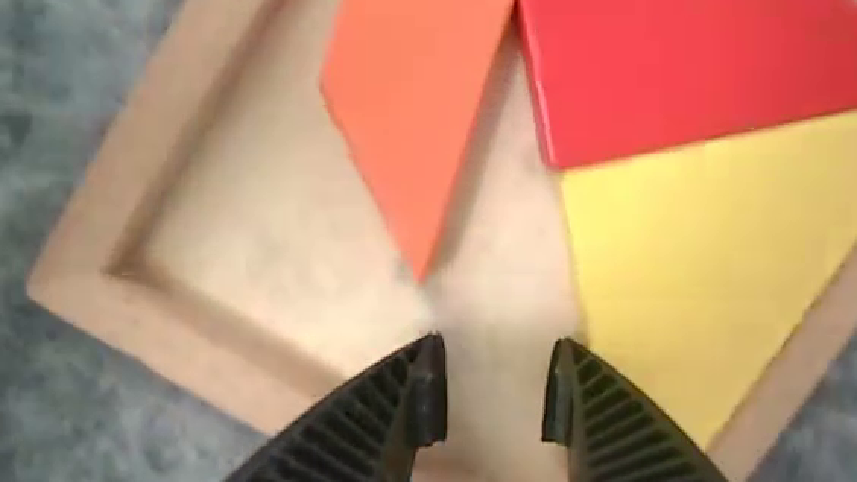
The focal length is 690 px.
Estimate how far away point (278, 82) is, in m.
0.117
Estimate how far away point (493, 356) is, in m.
0.125
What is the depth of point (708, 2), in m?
0.111
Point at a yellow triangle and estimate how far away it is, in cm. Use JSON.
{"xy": [730, 236], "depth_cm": 11.8}
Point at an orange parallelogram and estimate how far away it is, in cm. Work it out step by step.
Location: (414, 53)
Endpoints: (327, 52), (482, 93)
Size in the image = sqrt((482 - 327)**2 + (93 - 52)**2) = 160 px
Actual size ~ 2.6 cm
Depth = focal length * actual size / size in the image = 690 * 2.6 / 160 = 11.2 cm
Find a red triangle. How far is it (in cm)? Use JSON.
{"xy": [684, 8], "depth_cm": 11.1}
